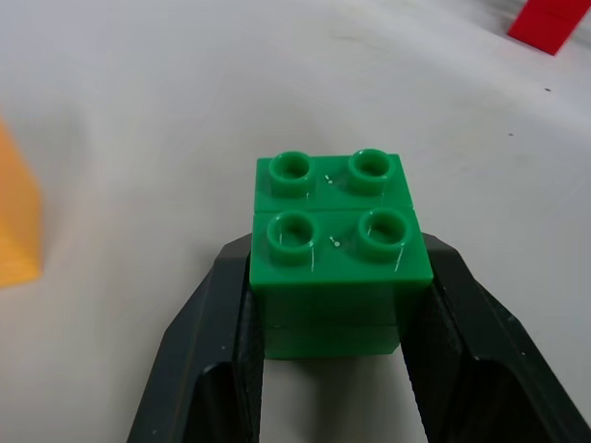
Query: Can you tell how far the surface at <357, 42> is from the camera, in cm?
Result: 21.4cm
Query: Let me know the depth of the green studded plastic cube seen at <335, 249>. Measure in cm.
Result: 7.2cm
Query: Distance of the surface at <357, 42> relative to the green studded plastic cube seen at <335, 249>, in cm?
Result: 17.9cm
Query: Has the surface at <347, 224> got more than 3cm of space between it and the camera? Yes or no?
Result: yes
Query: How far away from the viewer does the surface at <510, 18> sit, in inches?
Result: 10.3in
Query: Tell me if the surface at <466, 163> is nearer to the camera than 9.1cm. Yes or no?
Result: no
